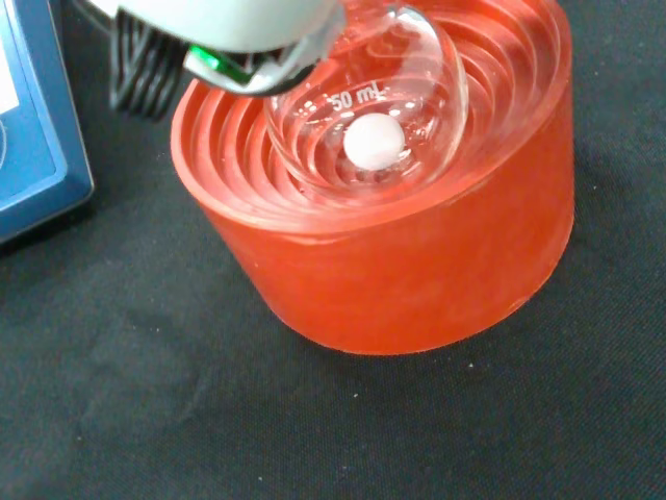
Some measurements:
- Give your best guess for how wide the small white ball near (373, 139) is. Answer in mm. A rough figure will do. Reply in plain English.
- The physical width of the small white ball near (373, 139) comes out to 14 mm.
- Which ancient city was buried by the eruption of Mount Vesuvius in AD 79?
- Pompeii was buried by that eruption.
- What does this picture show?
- It shows a glass flask resting in a red ringed stand on a dark cloth, with part of a wired gripper above it and a blue device to the side.
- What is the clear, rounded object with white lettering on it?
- It is a round-bottomed glass flask.
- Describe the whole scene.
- A clear glass flask with a small white object showing in it rests in a red, round stand with stepped rings inside. The stand sits on a dark cloth, with part of a blue device at the left edge. A pale piece of equipment with black wires and a green part reaches in from the top.
